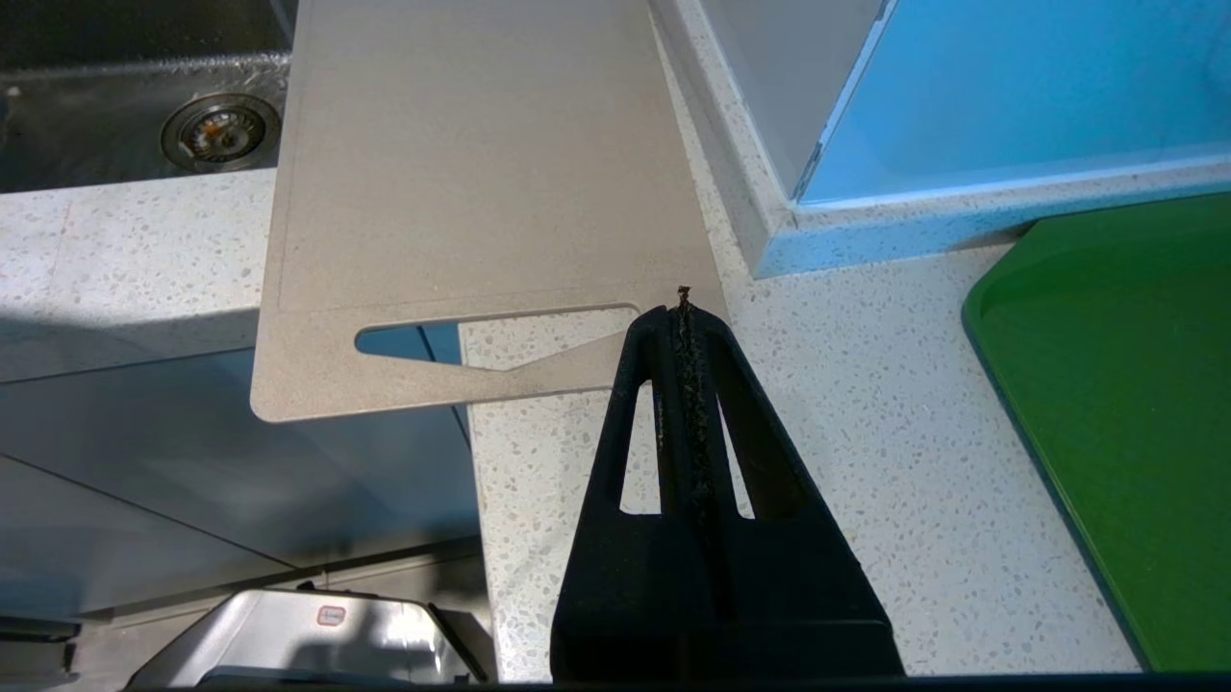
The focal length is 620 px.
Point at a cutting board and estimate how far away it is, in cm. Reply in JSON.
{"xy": [481, 173], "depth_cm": 35.4}
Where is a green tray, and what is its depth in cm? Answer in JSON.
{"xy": [1126, 424], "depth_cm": 31.3}
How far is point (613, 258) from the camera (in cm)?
33.3
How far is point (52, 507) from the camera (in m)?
0.51
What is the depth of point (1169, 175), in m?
0.35
